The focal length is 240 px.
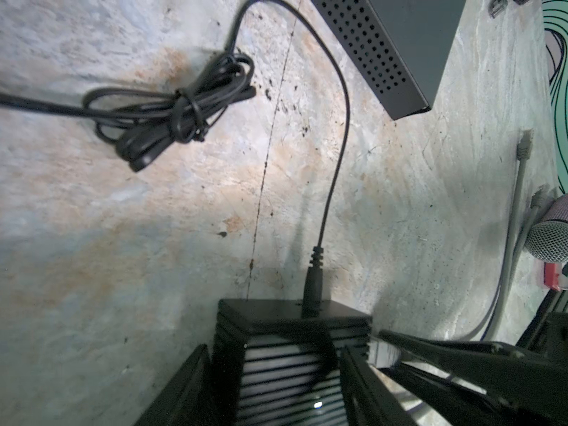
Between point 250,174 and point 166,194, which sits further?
point 250,174

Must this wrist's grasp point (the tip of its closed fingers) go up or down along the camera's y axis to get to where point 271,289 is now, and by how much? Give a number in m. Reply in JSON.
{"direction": "up", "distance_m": 0.019}

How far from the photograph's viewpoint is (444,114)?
22.4 cm

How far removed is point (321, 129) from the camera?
137mm

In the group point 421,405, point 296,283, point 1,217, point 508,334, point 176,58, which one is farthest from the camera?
point 508,334

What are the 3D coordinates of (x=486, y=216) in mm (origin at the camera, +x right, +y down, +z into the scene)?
(221, 4, 270)

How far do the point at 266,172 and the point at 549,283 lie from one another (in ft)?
1.718

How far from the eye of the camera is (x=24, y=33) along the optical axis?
2.77 inches

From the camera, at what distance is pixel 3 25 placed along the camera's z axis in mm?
68

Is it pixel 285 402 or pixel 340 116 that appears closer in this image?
pixel 285 402

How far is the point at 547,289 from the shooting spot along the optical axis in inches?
15.82

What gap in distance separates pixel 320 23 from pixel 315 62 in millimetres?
23

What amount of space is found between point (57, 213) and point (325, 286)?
11.9 cm

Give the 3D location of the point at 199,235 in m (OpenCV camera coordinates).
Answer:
(-0.035, 0.009, 0.097)

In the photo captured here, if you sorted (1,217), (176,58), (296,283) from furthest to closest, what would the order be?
(296,283)
(176,58)
(1,217)

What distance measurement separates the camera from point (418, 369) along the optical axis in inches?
5.23

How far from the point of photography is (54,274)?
71 millimetres

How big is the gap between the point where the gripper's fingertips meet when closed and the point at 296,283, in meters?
0.037

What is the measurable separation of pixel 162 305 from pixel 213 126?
7.0 centimetres

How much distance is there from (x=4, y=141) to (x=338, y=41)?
0.160 metres

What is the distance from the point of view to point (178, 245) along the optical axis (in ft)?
0.301

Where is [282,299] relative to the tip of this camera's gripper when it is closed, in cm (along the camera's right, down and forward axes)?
(0.3, -1.3, 2.4)

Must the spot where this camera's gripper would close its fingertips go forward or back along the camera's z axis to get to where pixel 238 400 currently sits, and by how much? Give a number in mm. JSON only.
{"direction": "back", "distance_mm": 18}

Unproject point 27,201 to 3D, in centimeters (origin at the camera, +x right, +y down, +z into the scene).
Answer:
(-7.7, -0.3, 6.9)

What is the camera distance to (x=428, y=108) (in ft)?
0.516
